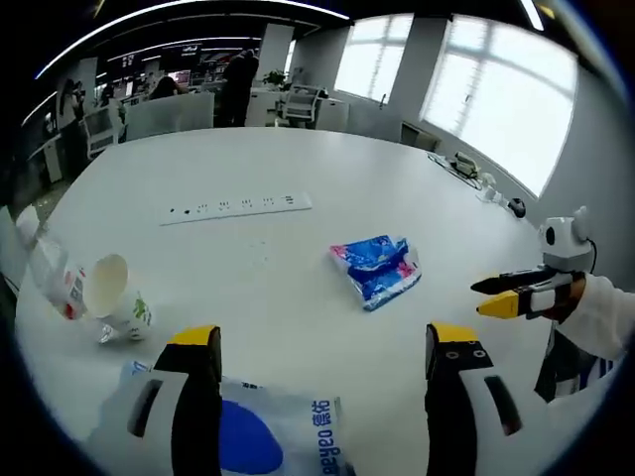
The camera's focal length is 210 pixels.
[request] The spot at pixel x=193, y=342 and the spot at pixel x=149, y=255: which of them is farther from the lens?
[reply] spot at pixel x=149, y=255
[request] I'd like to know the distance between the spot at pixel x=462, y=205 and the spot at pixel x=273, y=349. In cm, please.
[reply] 76.7
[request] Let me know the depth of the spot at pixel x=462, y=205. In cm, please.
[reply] 65.0
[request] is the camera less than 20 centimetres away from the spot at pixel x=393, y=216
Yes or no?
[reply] no
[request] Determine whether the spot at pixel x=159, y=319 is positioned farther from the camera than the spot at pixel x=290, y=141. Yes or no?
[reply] no
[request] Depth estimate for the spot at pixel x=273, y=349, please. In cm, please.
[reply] 19.3
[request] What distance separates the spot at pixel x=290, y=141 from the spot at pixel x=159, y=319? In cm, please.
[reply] 67.3
